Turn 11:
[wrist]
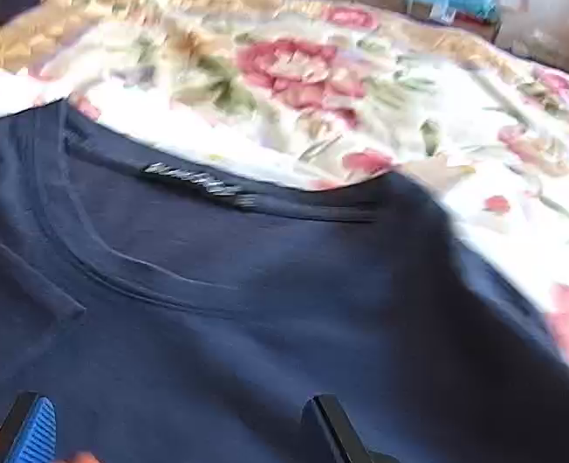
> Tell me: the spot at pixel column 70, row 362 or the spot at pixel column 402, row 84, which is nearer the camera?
Going with the spot at pixel column 70, row 362.
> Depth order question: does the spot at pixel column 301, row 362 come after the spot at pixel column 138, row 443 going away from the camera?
Yes
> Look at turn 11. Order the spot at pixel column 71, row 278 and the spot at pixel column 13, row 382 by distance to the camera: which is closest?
the spot at pixel column 13, row 382
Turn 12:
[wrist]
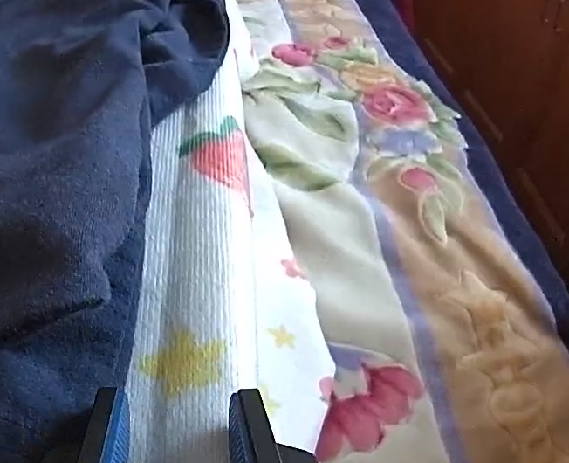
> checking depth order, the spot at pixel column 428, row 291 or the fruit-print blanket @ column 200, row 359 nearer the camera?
The fruit-print blanket @ column 200, row 359 is the nearer one.
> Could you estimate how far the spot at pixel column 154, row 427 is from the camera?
Depth: 12.2 cm.
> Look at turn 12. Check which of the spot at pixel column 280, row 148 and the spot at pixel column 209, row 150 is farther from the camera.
The spot at pixel column 280, row 148 is further away.
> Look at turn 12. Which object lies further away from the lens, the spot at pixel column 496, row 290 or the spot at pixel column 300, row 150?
The spot at pixel column 300, row 150 lies farther out.
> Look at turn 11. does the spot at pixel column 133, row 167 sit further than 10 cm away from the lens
Yes
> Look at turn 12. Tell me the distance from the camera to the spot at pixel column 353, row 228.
It's about 55.5 cm away.
